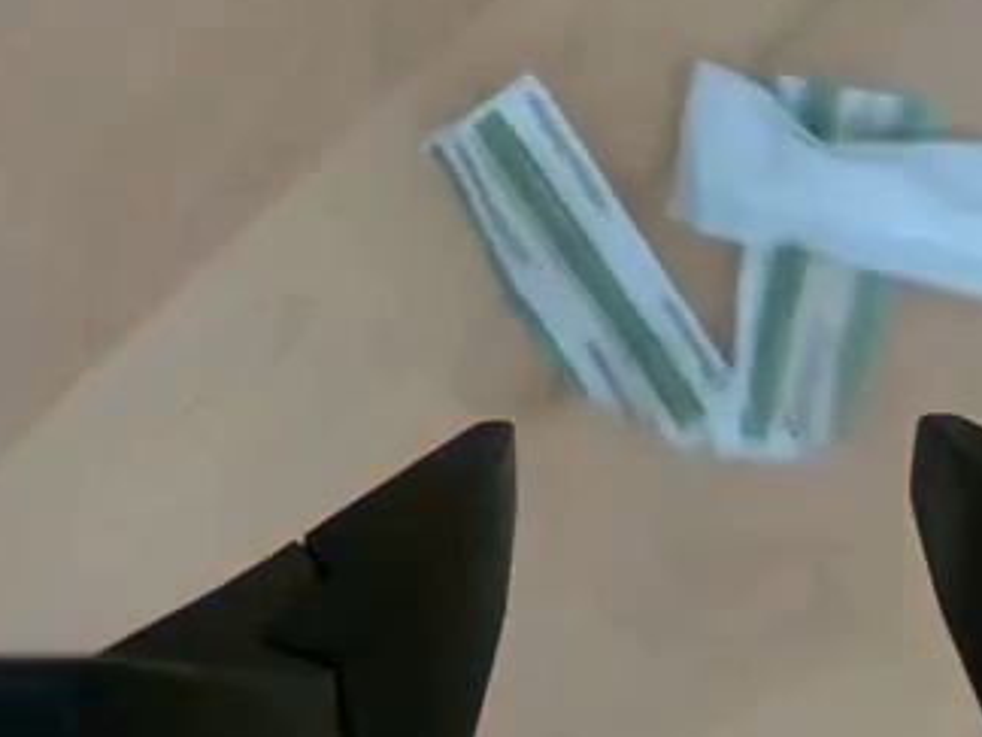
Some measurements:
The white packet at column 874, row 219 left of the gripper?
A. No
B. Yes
A.
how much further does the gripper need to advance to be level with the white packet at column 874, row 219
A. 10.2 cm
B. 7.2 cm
A.
